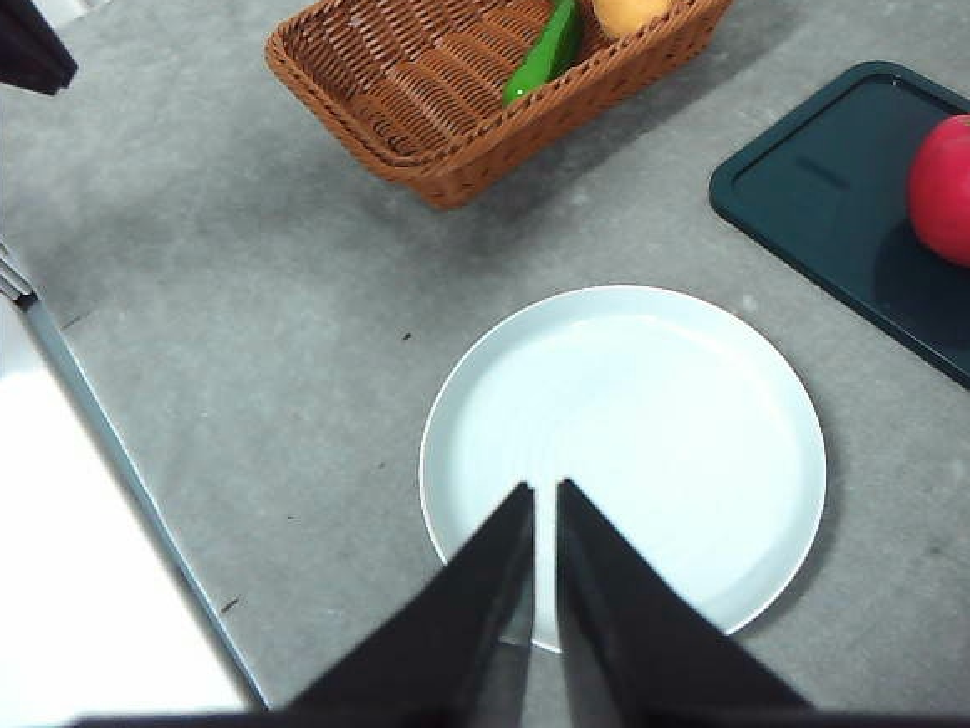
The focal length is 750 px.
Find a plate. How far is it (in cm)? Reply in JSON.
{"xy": [641, 394], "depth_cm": 37.9}
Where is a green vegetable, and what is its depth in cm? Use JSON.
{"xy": [552, 54], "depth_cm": 47.5}
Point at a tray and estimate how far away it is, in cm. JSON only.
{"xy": [816, 188], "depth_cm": 43.8}
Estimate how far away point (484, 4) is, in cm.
55.2
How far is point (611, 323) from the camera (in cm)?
40.1
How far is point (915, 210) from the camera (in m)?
0.381
